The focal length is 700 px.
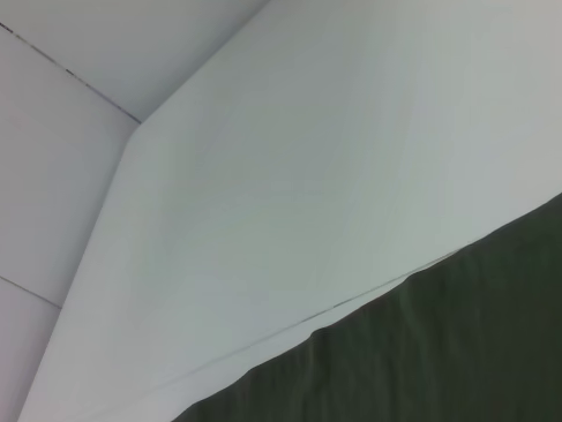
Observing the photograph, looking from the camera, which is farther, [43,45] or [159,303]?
[43,45]

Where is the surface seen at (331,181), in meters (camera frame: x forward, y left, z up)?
(0.587, -0.043, 0.025)

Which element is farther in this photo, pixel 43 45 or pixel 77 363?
pixel 43 45

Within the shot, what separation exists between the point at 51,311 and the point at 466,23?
73.6 cm

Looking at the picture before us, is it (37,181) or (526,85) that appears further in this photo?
(37,181)

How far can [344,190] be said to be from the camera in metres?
0.563

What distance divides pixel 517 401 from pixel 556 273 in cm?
6.8

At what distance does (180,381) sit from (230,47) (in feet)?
1.943

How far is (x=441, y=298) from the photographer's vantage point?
1.337 ft

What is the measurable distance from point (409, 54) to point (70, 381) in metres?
0.546

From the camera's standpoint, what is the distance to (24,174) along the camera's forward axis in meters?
1.085

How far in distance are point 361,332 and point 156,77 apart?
83.0cm

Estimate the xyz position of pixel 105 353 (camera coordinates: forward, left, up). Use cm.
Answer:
(79.5, 20.1, -16.3)

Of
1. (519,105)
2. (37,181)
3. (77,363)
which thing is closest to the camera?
(519,105)

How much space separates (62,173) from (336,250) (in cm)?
72.7

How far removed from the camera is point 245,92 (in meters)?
0.887

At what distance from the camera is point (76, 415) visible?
2.508 feet

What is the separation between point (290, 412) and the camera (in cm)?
46.3

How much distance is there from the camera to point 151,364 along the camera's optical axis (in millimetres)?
677

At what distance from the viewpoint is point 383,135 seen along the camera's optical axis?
561 millimetres

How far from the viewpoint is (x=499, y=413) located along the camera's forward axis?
33.3 cm

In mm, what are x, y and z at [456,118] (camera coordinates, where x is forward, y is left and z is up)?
(496, -123, 65)

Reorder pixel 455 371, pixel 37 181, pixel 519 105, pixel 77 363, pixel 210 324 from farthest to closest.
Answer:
pixel 37 181
pixel 77 363
pixel 210 324
pixel 519 105
pixel 455 371
